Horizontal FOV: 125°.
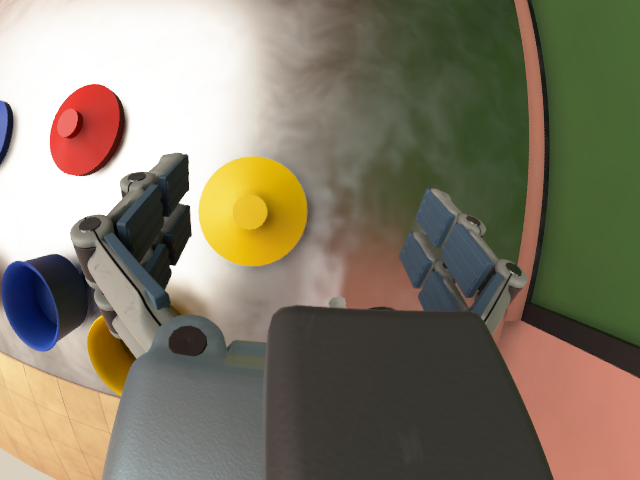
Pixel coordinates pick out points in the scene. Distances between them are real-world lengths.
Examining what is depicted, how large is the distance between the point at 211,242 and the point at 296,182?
0.092 m

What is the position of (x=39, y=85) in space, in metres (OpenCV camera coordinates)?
(-0.339, -0.187, 0.199)

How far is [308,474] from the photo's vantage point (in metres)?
0.018

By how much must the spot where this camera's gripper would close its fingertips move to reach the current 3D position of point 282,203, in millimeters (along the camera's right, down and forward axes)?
(-24, -15, 96)

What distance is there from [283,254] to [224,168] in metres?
0.093

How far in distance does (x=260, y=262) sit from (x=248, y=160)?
0.091 meters

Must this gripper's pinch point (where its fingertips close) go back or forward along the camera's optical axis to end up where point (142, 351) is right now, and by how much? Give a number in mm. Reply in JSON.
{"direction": "back", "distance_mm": 73}

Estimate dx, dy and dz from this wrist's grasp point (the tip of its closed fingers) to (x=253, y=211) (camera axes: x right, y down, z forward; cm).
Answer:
(-4.5, -0.7, 7.7)

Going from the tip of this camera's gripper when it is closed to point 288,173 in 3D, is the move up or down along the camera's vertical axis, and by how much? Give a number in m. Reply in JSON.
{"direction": "up", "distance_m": 0.043}

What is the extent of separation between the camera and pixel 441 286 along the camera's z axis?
4.95 inches

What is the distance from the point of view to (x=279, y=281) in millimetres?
274

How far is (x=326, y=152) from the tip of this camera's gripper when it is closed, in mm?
137

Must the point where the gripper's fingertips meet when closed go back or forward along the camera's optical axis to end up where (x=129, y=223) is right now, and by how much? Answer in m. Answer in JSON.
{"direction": "back", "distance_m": 0.071}

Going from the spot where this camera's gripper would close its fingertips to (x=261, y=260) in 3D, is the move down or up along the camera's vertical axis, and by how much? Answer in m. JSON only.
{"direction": "down", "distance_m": 0.034}

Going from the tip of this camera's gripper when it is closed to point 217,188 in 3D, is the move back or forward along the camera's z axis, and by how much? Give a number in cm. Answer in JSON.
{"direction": "forward", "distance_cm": 9.0}

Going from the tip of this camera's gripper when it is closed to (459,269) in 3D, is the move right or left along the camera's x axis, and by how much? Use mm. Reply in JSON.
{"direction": "right", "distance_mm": 66}

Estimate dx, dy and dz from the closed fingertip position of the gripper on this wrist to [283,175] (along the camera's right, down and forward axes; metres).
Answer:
(-0.024, -0.041, 0.100)

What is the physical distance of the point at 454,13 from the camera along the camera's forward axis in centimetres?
27.0

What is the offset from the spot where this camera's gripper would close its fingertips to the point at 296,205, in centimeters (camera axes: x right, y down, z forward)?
(-1.3, -1.5, 10.4)

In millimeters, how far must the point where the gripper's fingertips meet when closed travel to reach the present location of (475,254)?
85
